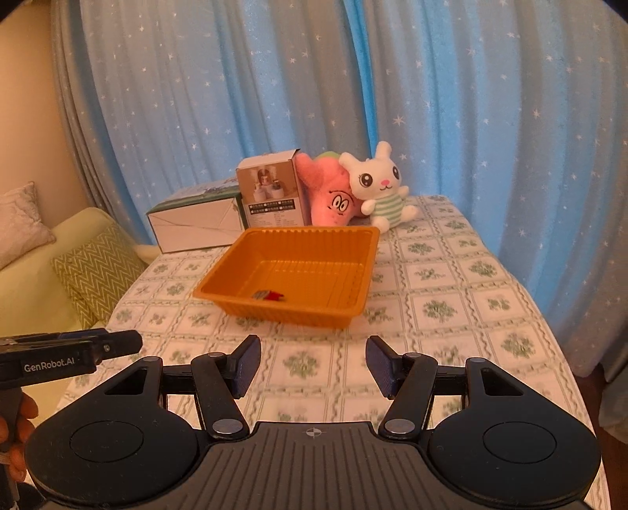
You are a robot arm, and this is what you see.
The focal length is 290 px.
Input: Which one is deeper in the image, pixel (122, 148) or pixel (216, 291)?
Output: Pixel (122, 148)
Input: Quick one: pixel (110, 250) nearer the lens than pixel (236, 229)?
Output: No
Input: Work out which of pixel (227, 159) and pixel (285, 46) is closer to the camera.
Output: Pixel (285, 46)
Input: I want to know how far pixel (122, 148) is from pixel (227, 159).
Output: ~65.2 cm
